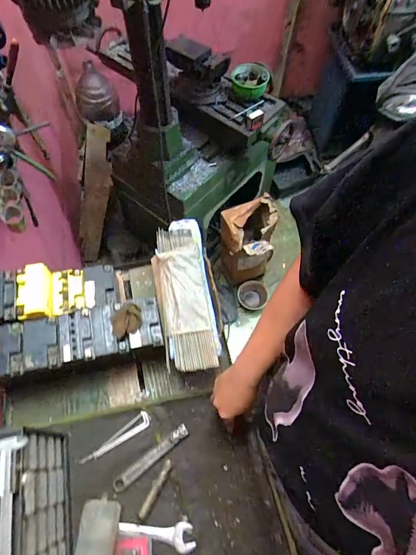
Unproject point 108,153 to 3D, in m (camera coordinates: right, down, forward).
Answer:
(-0.469, -0.580, 1.625)

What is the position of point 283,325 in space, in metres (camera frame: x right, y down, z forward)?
(0.123, 0.078, 0.568)

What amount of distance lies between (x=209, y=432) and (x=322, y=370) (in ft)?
0.98

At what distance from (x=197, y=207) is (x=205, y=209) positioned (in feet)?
0.15

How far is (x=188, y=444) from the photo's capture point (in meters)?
0.70

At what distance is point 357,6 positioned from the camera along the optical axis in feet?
4.47

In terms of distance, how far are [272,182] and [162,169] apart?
0.77 metres

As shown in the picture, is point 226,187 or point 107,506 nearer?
point 107,506

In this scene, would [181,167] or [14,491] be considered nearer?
[14,491]

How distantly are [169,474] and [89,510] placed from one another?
155 millimetres

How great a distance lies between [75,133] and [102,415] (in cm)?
156.5

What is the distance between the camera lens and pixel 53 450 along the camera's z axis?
628mm

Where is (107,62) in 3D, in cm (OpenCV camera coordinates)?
(-43.2, -92.3, 148.7)

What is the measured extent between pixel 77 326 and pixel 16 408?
22.4 cm

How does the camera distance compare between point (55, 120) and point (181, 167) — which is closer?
point (181, 167)

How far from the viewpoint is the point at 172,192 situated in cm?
127.1

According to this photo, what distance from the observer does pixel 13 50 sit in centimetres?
58.9

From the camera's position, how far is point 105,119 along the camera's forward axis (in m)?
1.93

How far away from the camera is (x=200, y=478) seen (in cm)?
67.8

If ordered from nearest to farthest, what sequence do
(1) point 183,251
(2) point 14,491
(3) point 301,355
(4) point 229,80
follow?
1. (3) point 301,355
2. (2) point 14,491
3. (1) point 183,251
4. (4) point 229,80

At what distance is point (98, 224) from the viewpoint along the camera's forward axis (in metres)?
1.56

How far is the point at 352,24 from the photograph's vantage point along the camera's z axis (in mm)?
1427

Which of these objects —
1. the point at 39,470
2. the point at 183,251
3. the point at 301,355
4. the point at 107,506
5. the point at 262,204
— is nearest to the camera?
the point at 301,355
